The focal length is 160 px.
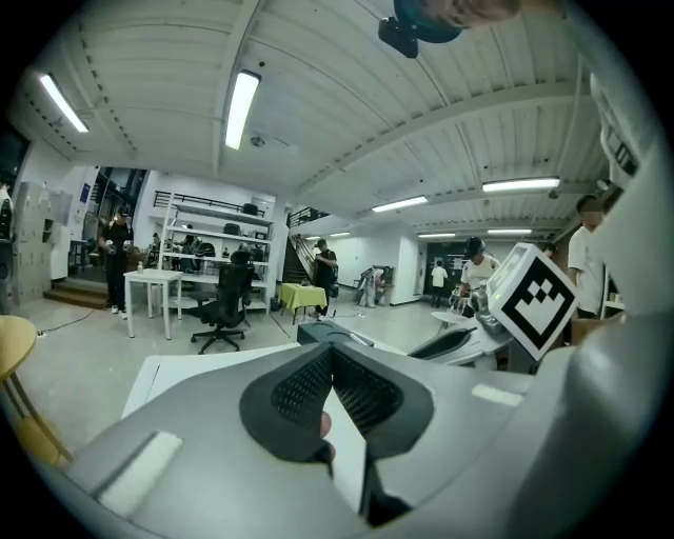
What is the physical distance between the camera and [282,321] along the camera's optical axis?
270.8 cm

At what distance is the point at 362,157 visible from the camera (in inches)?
81.08

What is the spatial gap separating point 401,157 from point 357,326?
122.35 inches

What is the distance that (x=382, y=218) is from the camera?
16.234ft

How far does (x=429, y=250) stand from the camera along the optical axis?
20.343 ft

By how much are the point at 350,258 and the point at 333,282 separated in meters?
3.254

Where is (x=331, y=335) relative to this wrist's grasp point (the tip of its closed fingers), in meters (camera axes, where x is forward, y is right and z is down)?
(0.398, -0.013, 0.178)

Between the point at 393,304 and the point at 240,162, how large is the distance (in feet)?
18.625

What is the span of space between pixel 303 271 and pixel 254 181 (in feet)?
14.830

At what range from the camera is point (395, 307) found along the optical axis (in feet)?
16.001

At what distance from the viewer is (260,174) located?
3.006m

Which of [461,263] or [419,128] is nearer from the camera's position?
[419,128]

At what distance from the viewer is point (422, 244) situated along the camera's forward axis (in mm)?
6082

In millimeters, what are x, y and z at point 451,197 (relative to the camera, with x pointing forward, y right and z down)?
(2769, 2525, -1480)

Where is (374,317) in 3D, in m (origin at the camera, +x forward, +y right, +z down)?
(3.718, 1.018, 1.246)

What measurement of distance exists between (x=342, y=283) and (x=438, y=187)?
479.1 centimetres

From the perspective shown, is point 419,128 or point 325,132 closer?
point 419,128

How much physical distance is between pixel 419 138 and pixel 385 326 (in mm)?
3355

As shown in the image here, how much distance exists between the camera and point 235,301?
1534mm

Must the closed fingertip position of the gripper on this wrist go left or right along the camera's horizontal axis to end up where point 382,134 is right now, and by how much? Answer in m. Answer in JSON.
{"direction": "right", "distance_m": 0.663}

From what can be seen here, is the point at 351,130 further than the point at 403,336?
No

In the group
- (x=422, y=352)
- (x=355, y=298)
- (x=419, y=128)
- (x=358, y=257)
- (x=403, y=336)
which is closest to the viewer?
(x=422, y=352)

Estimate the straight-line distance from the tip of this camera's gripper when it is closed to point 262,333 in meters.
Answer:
2.455

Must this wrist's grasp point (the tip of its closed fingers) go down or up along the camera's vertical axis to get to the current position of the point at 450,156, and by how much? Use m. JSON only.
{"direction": "up", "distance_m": 1.713}

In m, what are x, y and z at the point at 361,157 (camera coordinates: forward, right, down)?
(2.063, 0.430, -1.622)

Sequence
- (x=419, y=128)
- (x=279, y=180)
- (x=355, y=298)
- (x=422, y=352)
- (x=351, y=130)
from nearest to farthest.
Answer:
(x=422, y=352) → (x=419, y=128) → (x=351, y=130) → (x=279, y=180) → (x=355, y=298)

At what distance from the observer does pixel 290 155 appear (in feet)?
7.762
